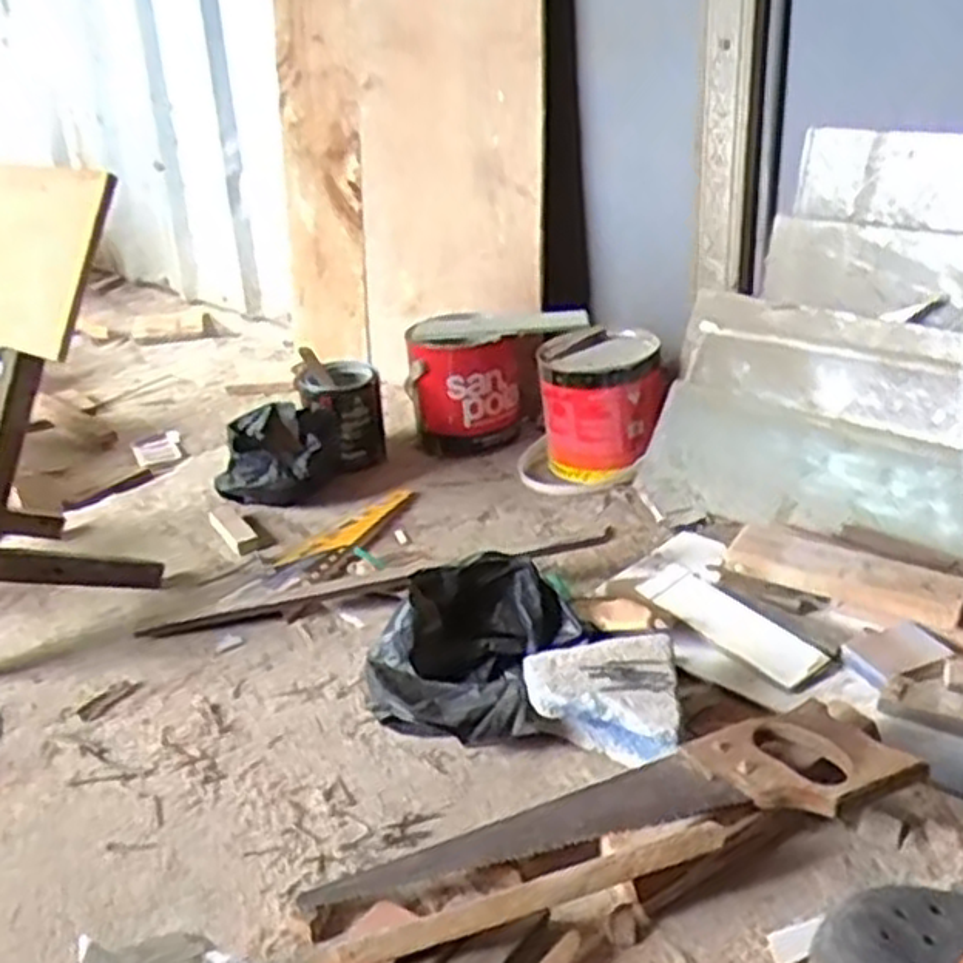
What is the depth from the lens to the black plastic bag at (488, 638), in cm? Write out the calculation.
Edges: (377, 639), (584, 638)
Actual size parallel to the image plane ≈ 18.4 cm
Size in the image = sqrt((584 - 377)^2 + (639 - 638)^2) = 207 px
Focal length ≈ 1020 px
Distance from the camera = focal length * actual size / size in the image = 1020 * 18.4 / 207 = 90.7 cm
